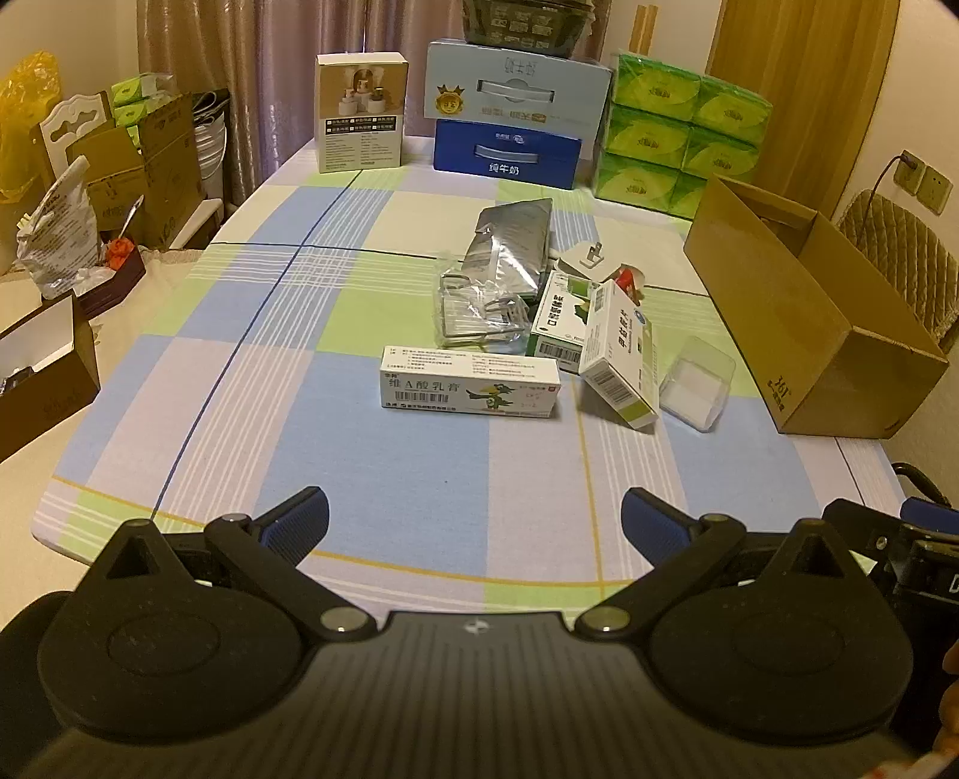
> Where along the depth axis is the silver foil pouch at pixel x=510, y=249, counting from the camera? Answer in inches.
About 17 in
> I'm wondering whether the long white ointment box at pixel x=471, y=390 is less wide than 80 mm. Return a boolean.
True
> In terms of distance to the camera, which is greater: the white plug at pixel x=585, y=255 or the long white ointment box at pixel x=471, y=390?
The white plug
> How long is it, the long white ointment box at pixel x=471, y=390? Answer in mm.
About 125 mm
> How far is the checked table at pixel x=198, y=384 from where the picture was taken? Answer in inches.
About 12 in
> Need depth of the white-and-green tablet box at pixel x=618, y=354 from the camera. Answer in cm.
About 32 cm
